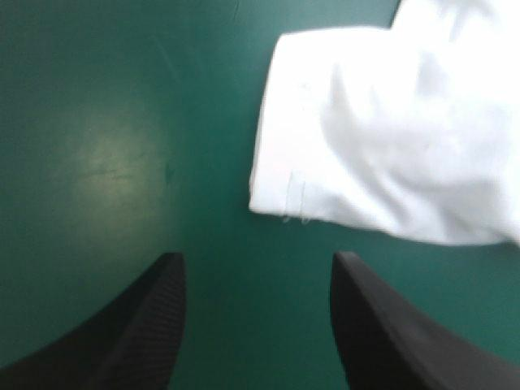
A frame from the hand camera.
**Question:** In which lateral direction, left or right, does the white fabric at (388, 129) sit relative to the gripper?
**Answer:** Pretty sure it's right.

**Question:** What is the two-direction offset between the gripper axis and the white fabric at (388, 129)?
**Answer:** Go 0.05 meters to the right and 0.03 meters up.

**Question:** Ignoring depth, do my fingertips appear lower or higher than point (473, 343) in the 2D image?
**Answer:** In the 2D image, the fingertips appear higher than point (473, 343).

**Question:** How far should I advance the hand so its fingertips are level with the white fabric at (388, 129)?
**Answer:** About 0.05 meters.

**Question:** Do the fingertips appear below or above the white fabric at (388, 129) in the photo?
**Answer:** In the photo, the fingertips are below the white fabric at (388, 129).

